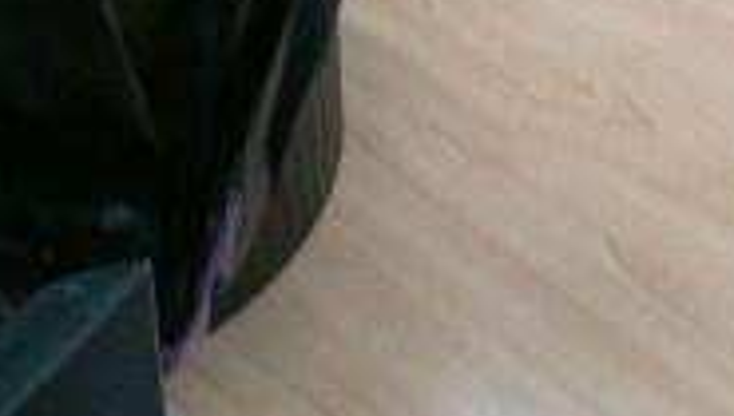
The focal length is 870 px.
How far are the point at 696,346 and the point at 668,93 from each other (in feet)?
0.336

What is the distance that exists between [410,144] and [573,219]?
0.200 feet

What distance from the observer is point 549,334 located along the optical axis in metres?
0.243

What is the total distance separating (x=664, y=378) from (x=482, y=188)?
0.084 m

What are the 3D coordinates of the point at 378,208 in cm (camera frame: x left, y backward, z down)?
(-0.4, -27.7, 0.0)

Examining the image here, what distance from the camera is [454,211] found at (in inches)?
10.77

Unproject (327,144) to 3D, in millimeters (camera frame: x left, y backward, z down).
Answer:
(11, -264, -19)

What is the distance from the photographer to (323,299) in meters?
0.257

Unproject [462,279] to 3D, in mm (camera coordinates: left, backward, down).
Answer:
(-29, -257, 22)

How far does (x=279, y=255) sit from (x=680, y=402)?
12.1 centimetres

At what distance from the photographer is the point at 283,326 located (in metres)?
0.252

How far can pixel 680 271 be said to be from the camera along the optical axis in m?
0.252

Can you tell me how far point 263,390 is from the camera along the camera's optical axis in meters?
0.240

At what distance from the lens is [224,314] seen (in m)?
0.250

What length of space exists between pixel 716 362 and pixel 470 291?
0.238ft

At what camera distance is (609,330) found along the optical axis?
9.54 inches

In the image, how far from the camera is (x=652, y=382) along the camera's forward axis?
23.1 centimetres
